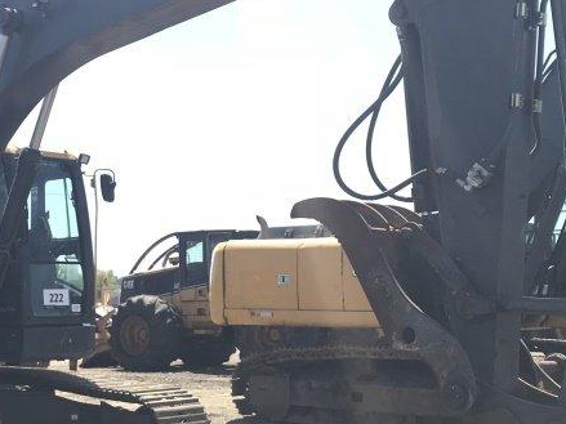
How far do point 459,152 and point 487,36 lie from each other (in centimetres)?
66

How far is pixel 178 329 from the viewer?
71.1 ft

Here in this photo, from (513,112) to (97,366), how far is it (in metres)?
17.8

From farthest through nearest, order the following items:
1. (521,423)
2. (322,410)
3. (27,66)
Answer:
(322,410) → (27,66) → (521,423)

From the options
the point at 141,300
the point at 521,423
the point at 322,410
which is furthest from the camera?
the point at 141,300

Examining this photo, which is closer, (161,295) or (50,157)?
(50,157)

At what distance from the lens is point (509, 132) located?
21.1 ft

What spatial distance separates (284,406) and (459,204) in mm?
7938

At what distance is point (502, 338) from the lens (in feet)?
20.6

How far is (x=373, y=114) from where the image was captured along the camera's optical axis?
23.9ft

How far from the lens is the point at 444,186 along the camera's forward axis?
6.66 m

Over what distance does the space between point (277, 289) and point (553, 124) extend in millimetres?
7828

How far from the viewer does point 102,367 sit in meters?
23.0

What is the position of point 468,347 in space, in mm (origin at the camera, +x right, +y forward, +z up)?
(958, 6349, -704)

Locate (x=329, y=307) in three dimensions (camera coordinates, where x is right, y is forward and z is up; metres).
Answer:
(0.53, 14.10, -1.12)

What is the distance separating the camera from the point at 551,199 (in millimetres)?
6612

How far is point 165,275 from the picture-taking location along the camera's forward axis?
23.0 metres

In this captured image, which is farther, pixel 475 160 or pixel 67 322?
pixel 67 322

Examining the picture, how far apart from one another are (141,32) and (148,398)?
314 cm

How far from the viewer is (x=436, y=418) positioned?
43.1 ft

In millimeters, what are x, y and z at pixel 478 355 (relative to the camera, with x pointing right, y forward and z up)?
(1003, 6304, -738)

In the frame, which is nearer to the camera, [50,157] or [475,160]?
[475,160]

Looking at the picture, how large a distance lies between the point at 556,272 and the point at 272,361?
3.86 m
